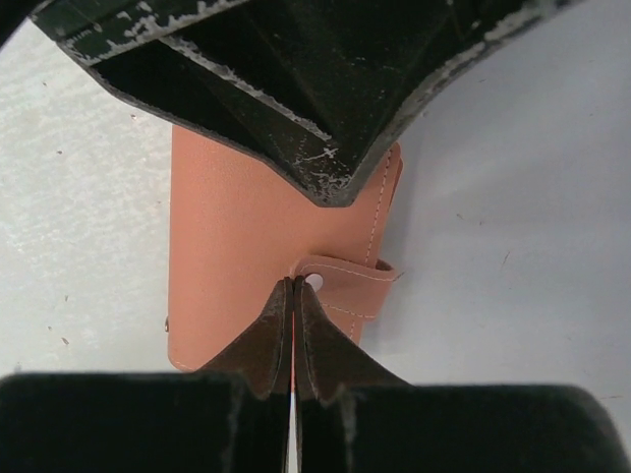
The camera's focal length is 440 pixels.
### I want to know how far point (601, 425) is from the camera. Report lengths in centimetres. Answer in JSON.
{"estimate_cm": 3.2}

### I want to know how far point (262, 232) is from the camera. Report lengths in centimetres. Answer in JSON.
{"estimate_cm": 14.9}

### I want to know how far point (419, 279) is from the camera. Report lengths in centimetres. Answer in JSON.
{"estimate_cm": 17.6}

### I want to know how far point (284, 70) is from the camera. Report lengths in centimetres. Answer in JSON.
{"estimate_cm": 8.1}

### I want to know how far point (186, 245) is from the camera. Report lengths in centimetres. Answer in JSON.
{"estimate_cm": 15.4}

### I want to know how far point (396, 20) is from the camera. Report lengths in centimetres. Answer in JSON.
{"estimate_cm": 6.5}

